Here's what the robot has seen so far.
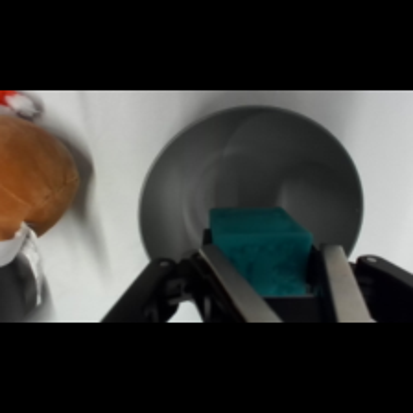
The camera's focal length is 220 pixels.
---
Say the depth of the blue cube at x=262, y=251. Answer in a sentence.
The camera is separated from the blue cube at x=262, y=251 by 119 millimeters.
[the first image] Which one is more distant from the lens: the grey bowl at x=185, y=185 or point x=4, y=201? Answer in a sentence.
Seen from the camera, of the grey bowl at x=185, y=185 and point x=4, y=201 the further one is the grey bowl at x=185, y=185.
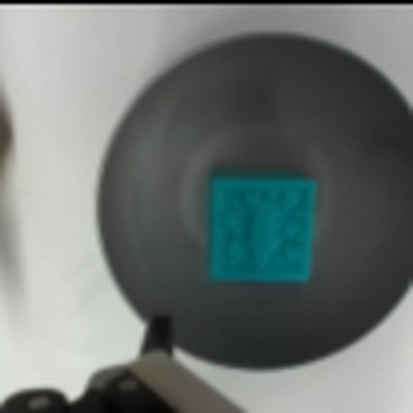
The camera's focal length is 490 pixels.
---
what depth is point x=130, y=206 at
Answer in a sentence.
Point x=130, y=206 lies at roughly 270 millimeters from the camera.
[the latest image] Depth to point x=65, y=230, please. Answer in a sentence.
The z-distance from the camera to point x=65, y=230 is 304 millimeters.
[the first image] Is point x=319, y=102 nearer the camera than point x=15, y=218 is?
no
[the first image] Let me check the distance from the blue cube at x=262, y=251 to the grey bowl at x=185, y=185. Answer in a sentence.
Measured in 3D, the distance from the blue cube at x=262, y=251 to the grey bowl at x=185, y=185 is 118 millimeters.
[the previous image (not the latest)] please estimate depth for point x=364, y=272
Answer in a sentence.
The photo places point x=364, y=272 at a depth of 105 millimeters.
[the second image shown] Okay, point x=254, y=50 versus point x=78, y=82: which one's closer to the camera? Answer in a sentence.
In the comparison between point x=254, y=50 and point x=78, y=82, the closer to the camera is point x=254, y=50.
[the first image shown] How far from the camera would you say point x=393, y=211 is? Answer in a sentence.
From where the picture was taken, point x=393, y=211 is about 227 millimeters away.
